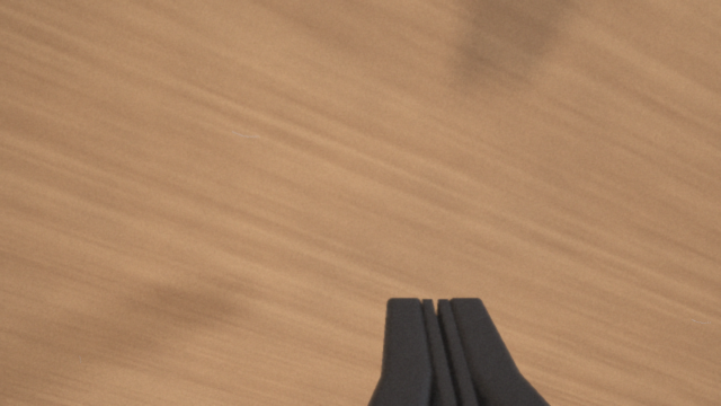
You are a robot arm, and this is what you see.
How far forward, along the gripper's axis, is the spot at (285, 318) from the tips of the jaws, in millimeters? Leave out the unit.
39
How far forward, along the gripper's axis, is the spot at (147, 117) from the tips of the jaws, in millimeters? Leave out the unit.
41
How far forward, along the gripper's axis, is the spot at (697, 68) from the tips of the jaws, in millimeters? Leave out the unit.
45
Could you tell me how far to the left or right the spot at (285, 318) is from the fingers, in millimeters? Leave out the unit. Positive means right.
-42
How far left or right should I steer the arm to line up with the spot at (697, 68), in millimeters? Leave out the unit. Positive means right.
74
